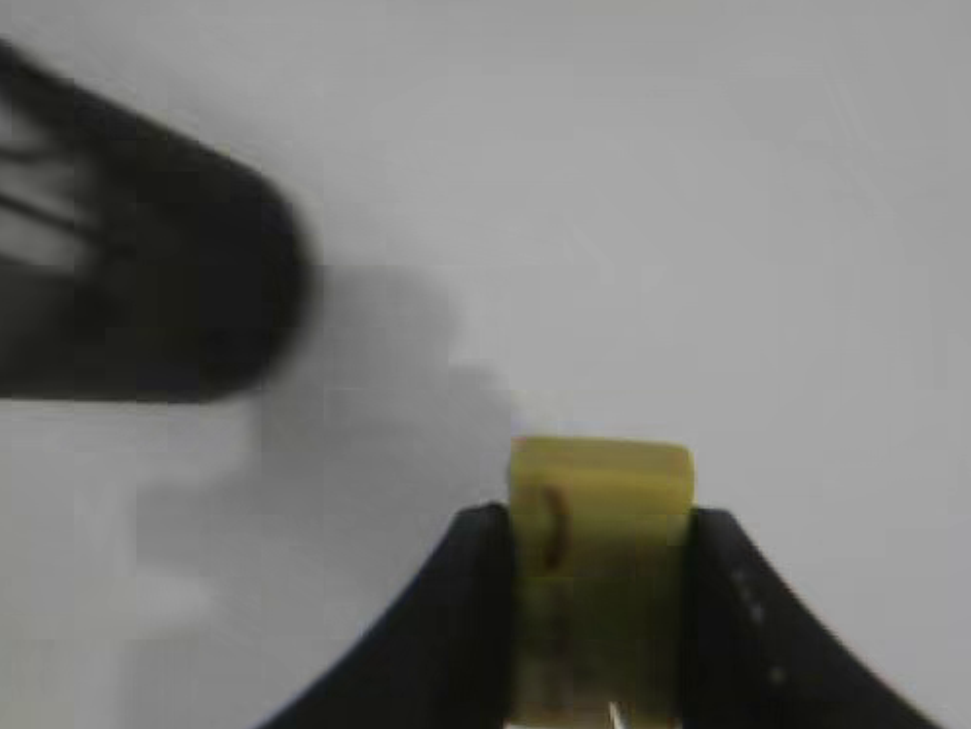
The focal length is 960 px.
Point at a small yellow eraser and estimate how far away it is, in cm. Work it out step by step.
Position in the image: (601, 505)
Edge pixels: (516, 581), (680, 591)
Span in pixels = √((680 − 516)² + (591 − 581)²) = 164 px
Actual span ≈ 1.8 cm
Distance = focal length × actual span / span in pixels = 960 × 1.8 / 164 = 10.5 cm
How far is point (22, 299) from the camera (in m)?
0.202
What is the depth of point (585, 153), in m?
0.272
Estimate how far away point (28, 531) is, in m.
0.298
